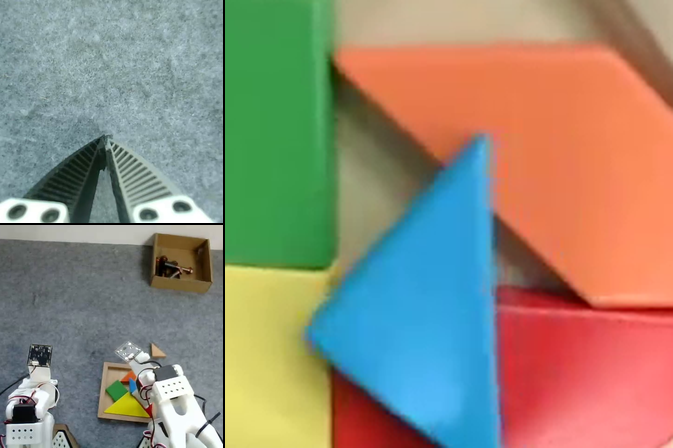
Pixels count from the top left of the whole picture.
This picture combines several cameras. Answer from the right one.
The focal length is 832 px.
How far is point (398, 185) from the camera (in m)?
0.116
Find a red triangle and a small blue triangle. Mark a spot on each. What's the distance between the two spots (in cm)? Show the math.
Red triangle: pixel (649, 373), depth ≈ 11.8 cm
Small blue triangle: pixel (418, 317), depth ≈ 10.9 cm
Difference in the image plane ≈ 3.3 cm
Depth difference = 11.8 − 10.9 = 0.9 cm
Total distance = √(difference in the image plane² + depth difference²) = √(3.3² + 0.9²) = 3.4 cm
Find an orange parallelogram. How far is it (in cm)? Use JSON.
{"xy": [612, 169], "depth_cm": 10.8}
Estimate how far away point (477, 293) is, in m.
0.108
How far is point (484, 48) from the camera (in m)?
0.103
